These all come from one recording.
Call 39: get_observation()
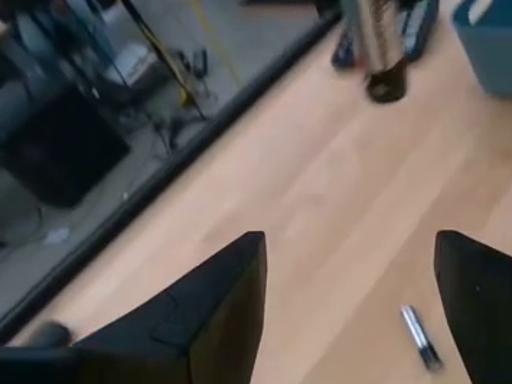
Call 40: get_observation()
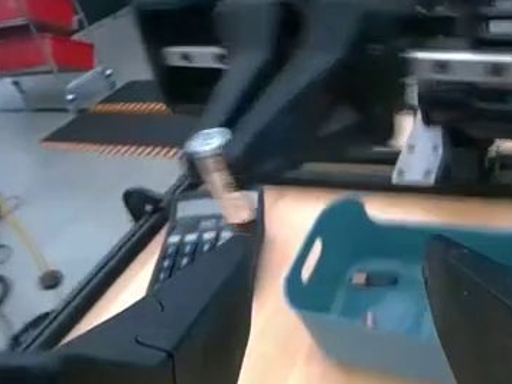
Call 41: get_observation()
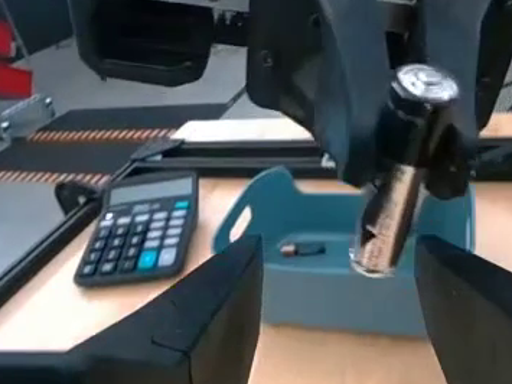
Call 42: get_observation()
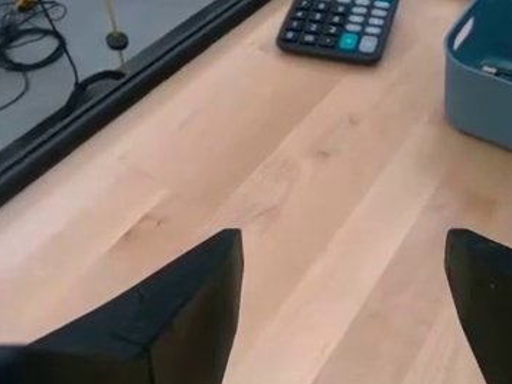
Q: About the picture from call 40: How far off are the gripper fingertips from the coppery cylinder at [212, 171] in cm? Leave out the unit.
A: 4.2
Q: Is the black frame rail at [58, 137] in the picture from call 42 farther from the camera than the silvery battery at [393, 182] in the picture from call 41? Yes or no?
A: yes
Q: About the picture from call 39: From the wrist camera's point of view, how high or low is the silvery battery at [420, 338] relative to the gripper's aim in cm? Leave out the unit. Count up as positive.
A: -14.8
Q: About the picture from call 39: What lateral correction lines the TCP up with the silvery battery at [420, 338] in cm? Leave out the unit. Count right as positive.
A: 6.3
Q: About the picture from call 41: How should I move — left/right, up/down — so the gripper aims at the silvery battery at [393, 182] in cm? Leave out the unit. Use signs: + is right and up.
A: 0.6, 2.4
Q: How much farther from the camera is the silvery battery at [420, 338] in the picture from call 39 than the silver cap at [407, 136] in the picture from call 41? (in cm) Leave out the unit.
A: 22.0
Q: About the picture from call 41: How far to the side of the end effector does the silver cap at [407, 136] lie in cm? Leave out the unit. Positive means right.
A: 0.7
